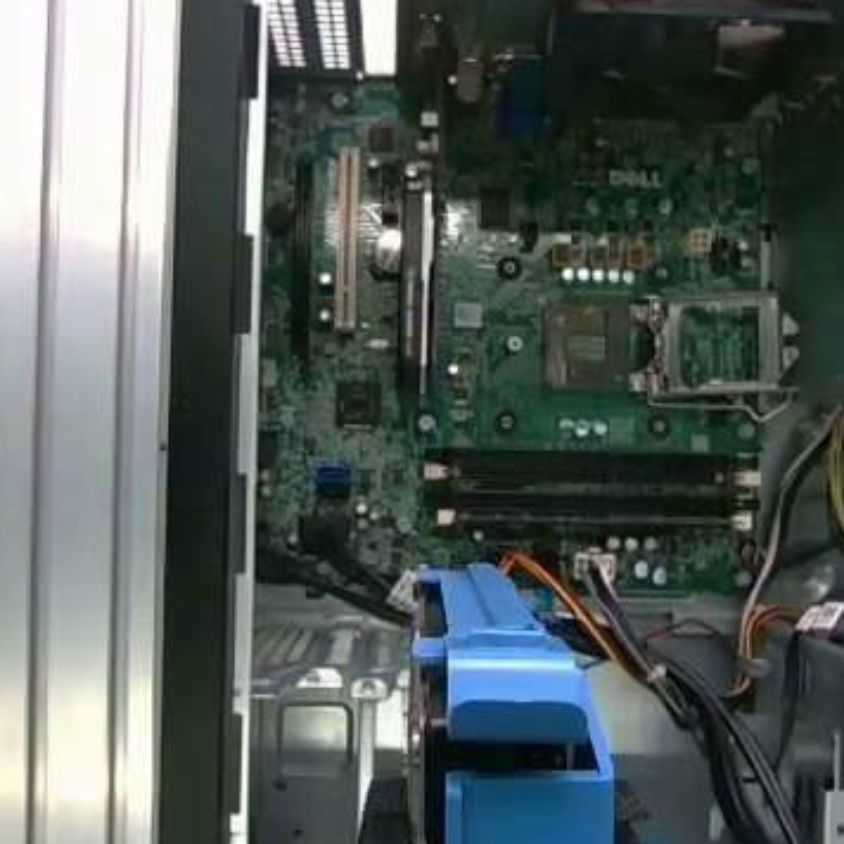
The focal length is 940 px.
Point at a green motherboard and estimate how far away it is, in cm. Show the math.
Position in the image: (598, 321)
Endpoints: (501, 552), (532, 133)
Size in pixels = √((532 − 501)² + (552 − 133)²) = 420 px
Actual size ≈ 20.5 cm
Distance = focal length × actual size / size in pixels = 940 × 20.5 / 420 = 45.9 cm
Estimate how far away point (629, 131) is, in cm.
46.3
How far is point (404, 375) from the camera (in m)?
0.45
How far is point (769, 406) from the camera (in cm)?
44.7
